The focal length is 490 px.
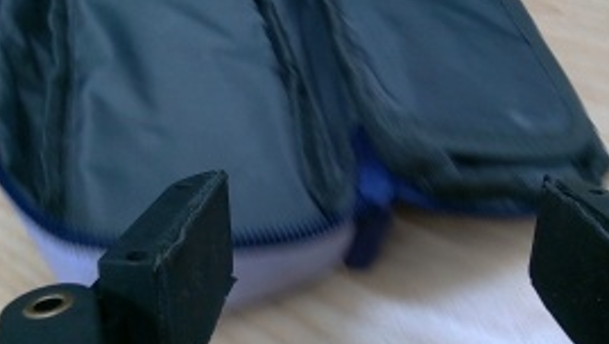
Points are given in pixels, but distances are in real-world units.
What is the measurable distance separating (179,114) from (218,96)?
0.02 m

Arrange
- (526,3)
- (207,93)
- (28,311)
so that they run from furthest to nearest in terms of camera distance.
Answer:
1. (526,3)
2. (207,93)
3. (28,311)

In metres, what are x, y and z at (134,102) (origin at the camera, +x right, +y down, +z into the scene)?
(-0.070, -0.029, 0.212)

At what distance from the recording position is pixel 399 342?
151 millimetres

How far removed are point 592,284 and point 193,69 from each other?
0.18m

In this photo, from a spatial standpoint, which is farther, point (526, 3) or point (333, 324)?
point (526, 3)

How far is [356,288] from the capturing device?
163 millimetres

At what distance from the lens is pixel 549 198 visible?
83 mm

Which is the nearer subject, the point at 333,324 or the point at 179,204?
the point at 179,204

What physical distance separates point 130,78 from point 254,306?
0.12 metres

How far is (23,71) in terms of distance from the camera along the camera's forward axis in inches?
8.84

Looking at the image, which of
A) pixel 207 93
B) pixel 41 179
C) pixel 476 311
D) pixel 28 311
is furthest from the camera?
pixel 207 93

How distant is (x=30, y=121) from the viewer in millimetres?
209

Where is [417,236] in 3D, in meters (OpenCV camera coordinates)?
(0.040, 0.023, 0.171)

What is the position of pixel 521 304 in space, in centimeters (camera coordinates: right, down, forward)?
(7.0, 4.3, 15.3)

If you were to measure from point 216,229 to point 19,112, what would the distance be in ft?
0.54

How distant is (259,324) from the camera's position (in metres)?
0.16

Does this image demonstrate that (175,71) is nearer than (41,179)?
No

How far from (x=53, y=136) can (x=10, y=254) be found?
0.05m

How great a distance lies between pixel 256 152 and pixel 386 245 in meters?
0.06

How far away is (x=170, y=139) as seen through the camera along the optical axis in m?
0.20

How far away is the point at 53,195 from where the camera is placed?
0.18m

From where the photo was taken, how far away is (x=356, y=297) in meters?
0.16
